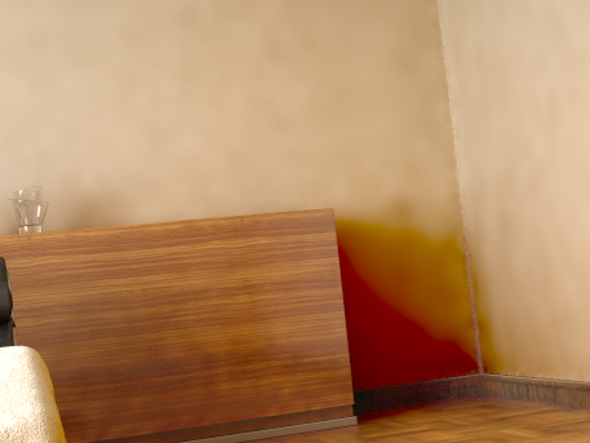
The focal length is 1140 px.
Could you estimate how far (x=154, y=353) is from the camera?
4.52m

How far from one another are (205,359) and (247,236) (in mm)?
516

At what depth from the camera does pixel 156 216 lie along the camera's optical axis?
5011 mm

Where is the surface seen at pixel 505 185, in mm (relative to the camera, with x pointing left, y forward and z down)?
(-924, 4967, -159)

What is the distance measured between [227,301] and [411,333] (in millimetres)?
1069

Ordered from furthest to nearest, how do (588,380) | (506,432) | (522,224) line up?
(522,224)
(588,380)
(506,432)

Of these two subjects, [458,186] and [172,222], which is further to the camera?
[458,186]

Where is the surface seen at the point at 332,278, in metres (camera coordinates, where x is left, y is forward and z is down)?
(-0.16, 4.74, 0.23)

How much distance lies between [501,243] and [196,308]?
1.41 m

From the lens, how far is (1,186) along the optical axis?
484 cm

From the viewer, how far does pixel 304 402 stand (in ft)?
15.3

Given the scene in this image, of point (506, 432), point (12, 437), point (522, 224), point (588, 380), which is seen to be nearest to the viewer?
point (12, 437)

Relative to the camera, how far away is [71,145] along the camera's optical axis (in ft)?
16.2

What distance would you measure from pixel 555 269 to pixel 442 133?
3.54ft

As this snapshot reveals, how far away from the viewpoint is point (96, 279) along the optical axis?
448cm

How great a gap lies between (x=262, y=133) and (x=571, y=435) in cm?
208

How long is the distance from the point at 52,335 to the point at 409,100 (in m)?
2.03

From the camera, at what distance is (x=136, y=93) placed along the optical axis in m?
5.03

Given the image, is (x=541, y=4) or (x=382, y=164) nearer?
(x=541, y=4)

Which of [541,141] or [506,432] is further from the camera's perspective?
[541,141]

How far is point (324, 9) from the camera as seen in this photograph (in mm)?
5308

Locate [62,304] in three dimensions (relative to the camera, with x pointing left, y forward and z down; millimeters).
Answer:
(887, 4436, 313)

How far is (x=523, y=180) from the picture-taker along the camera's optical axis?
15.8 feet
